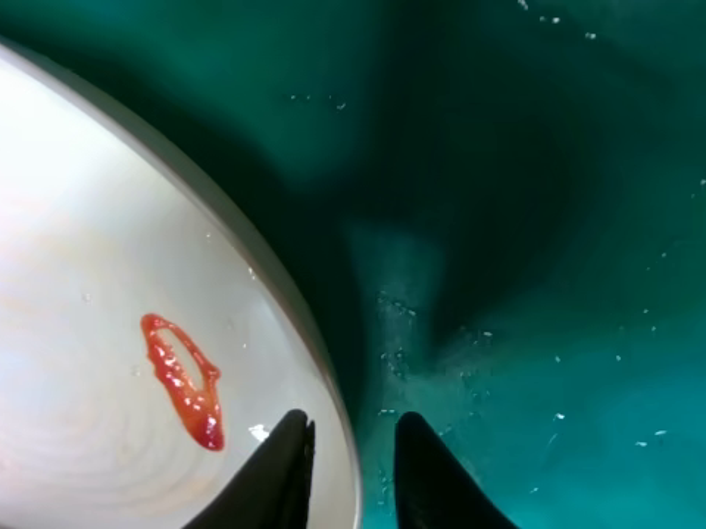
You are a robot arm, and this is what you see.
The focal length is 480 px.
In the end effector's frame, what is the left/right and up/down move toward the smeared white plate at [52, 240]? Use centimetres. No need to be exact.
left: 7 centimetres, then up: 3 centimetres

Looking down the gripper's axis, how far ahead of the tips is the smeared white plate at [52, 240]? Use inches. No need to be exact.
1 inch

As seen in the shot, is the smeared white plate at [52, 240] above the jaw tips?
yes

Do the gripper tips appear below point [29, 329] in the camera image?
yes

